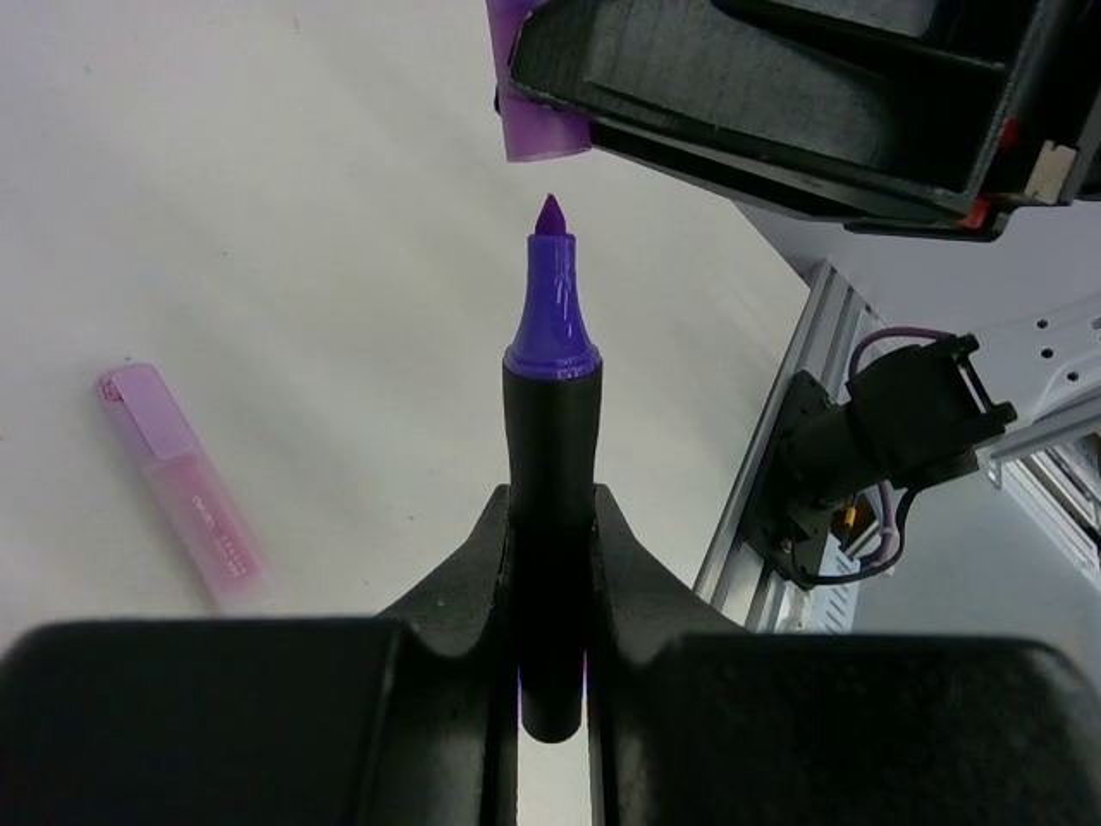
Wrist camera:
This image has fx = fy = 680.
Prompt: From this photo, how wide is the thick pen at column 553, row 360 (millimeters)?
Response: To grasp the thick pen at column 553, row 360, the gripper must open about 14 mm.

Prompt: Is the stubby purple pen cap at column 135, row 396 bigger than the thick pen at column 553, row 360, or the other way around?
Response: For the stubby purple pen cap at column 135, row 396 versus the thick pen at column 553, row 360, the larger object is the thick pen.

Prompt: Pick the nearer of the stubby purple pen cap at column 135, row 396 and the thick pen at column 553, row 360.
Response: Comparing the stubby purple pen cap at column 135, row 396 and the thick pen at column 553, row 360, the smaller distance from the camera belongs to the thick pen.

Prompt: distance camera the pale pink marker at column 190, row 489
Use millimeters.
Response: From where the picture was taken, the pale pink marker at column 190, row 489 is about 264 mm away.

